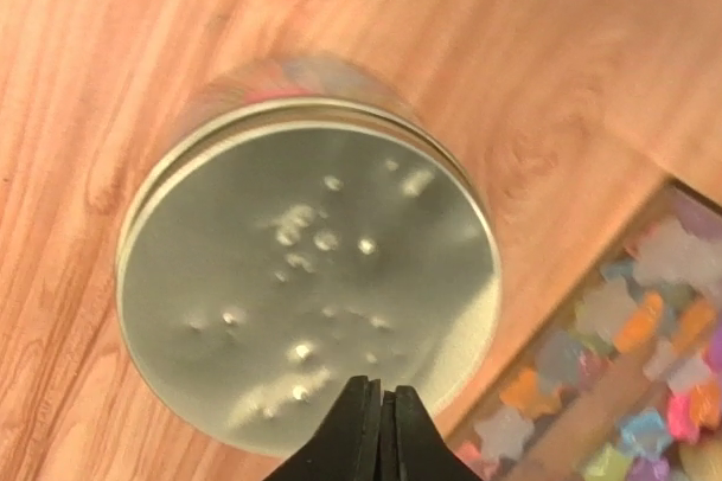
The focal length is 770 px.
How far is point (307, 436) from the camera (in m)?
0.18
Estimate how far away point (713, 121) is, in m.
0.23
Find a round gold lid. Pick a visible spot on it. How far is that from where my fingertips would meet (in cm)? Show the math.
Where the fingertips would meet: pixel (383, 397), depth: about 14.9 cm
Round gold lid: pixel (310, 297), depth: about 16.3 cm
Forward = object depth - fingertip depth = 16.3 - 14.9 = 1.4 cm
Right of the fingertips: about -1.6 cm
Down from the fingertips: about -2.0 cm
Straight-line distance = sqrt(forward^2 + right^2 + down^2) = sqrt(1.4^2 + (-1.6)^2 + (-2.0)^2) = 2.9 cm
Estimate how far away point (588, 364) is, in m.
0.25
